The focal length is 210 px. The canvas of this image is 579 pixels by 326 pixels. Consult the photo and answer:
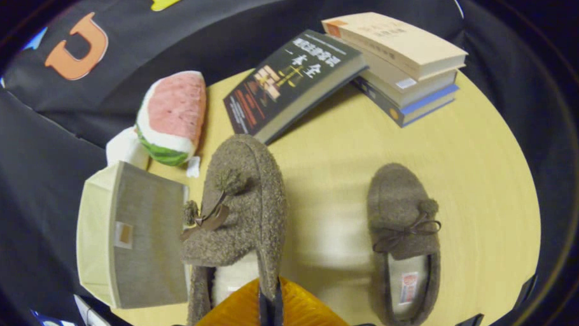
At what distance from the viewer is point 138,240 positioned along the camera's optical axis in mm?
231

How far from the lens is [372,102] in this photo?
355 millimetres

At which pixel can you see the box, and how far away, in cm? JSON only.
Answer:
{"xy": [132, 235], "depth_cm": 22.3}

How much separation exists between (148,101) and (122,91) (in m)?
0.377

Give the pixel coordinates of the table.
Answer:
(475, 165)

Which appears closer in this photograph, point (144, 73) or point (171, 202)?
point (171, 202)

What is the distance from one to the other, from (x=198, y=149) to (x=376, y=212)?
1.263 ft

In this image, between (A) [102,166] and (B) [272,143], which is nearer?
(B) [272,143]

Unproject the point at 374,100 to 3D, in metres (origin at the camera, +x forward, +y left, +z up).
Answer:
(0.348, -0.160, 0.138)

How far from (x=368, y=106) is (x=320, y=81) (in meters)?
0.118

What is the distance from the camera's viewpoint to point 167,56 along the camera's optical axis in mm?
481

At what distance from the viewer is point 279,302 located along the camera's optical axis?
90 mm

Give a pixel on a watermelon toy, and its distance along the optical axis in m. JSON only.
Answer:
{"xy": [172, 115], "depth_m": 0.358}

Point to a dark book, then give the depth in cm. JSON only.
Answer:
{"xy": [291, 83], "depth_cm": 32.0}

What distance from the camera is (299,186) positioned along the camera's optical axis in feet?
1.045

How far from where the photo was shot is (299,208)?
0.302m

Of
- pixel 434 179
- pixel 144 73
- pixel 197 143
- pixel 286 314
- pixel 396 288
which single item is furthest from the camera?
pixel 144 73

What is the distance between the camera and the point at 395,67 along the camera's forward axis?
27.5 cm

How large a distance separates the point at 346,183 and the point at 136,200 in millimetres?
335

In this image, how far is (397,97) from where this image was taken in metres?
0.273

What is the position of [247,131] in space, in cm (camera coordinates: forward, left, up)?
(34.6, 7.2, 6.3)
